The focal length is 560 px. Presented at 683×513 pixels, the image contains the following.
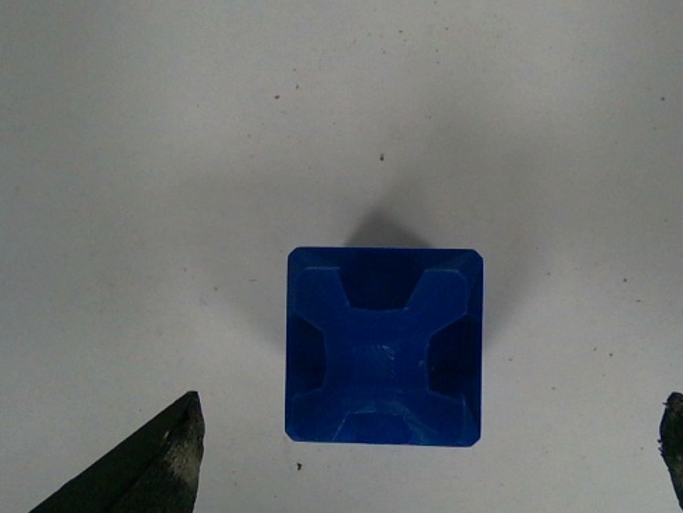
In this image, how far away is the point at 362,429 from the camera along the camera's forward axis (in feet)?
0.367

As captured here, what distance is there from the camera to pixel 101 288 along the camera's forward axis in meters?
0.210

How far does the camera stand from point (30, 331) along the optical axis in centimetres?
21.3

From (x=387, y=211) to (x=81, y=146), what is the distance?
0.383 feet

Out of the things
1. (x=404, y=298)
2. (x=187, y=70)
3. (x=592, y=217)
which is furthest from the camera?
(x=187, y=70)

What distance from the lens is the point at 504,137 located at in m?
0.195

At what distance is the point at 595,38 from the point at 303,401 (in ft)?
0.545

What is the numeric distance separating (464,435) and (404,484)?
0.086m

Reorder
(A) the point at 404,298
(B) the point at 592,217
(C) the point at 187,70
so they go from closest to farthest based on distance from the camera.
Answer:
(A) the point at 404,298 → (B) the point at 592,217 → (C) the point at 187,70

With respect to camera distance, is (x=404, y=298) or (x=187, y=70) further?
(x=187, y=70)

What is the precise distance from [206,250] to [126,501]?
139 mm

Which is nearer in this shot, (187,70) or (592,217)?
(592,217)

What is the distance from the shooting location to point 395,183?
19.8 cm

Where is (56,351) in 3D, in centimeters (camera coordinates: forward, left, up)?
(21.1, 10.6, -3.6)

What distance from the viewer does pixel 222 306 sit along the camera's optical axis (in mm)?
204

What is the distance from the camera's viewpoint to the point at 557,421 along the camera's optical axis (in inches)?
7.39

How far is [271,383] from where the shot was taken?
20.0cm

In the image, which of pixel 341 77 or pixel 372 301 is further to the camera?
pixel 341 77

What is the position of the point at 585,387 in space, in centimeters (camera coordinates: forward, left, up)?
(18.7, -8.5, -4.6)

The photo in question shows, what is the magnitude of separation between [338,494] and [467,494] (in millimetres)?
46

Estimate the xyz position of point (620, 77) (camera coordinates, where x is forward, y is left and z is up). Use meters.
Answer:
(0.192, -0.099, 0.063)

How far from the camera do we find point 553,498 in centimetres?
18.6

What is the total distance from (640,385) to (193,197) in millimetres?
173
